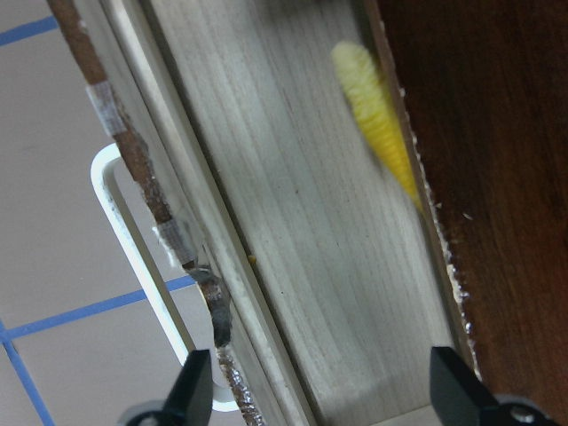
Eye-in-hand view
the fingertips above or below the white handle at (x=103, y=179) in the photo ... below
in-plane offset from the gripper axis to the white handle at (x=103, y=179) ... 105 mm to the left; 69 mm up
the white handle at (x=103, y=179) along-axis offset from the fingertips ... 55 mm
